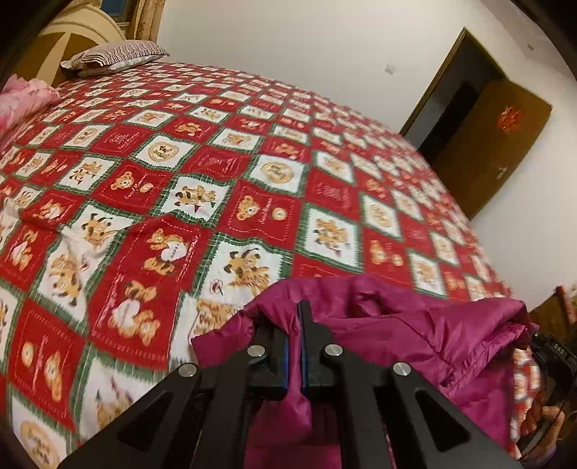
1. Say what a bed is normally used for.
Sleeping or resting
2. Which one is closer up, point (438, 272) or point (246, 93)?
Point (438, 272)
3. Please estimate how far point (281, 70) lies from the bed seen at (224, 173).
Around 68.9 inches
4. In this image, which is closer: point (281, 70) or point (174, 138)?
Point (174, 138)
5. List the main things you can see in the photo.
A bed with a patchwork-patterned cover, a crumpled piece of fabric, a striped cushion, black gripper fingers and part of a person's hand are in view.
6. Identify whichever of point (369, 405) and the bed seen at (224, 173) lies farther from the camera.
The bed seen at (224, 173)
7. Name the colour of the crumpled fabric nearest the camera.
The crumpled fabric is a dark pink or magenta.
